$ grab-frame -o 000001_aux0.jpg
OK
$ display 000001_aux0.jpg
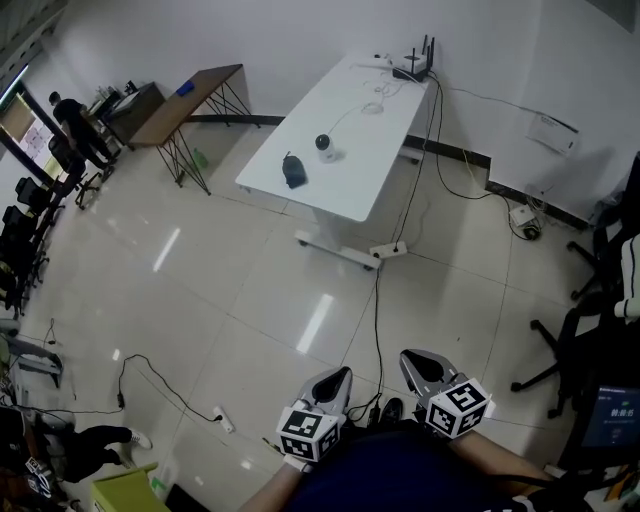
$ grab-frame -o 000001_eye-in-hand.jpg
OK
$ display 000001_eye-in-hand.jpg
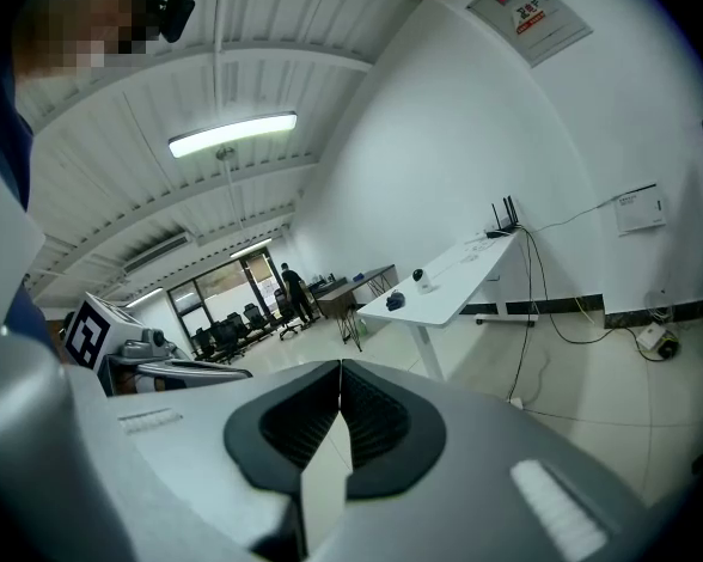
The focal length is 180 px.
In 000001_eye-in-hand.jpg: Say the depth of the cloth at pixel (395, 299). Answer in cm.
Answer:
About 79 cm.
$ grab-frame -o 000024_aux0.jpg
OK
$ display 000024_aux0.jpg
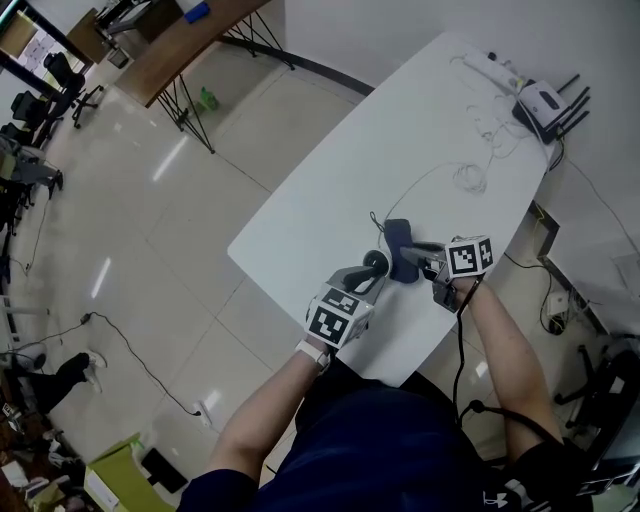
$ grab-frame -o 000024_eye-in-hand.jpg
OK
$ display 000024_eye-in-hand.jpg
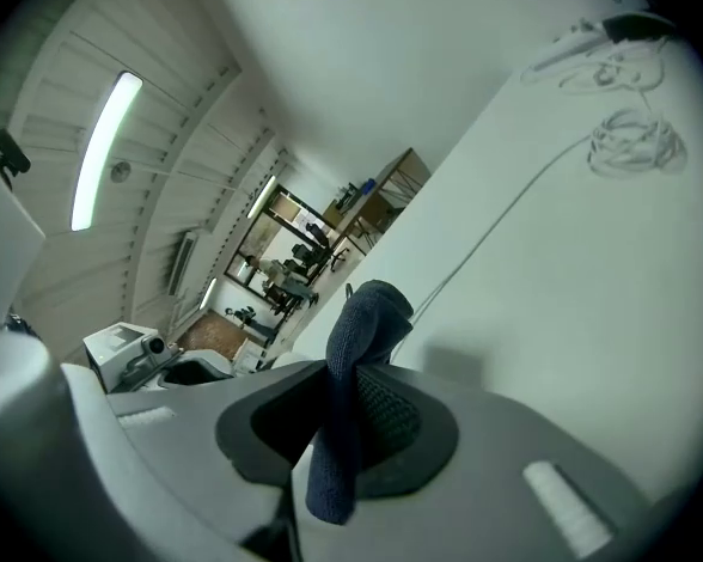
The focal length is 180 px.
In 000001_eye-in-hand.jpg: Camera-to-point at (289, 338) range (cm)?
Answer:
About 363 cm.
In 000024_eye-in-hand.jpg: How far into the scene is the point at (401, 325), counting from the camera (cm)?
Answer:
About 12 cm.
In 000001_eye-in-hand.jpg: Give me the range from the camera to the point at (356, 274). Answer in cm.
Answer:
About 314 cm.
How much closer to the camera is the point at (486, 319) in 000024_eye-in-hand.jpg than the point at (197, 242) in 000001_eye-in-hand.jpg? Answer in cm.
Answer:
287 cm.
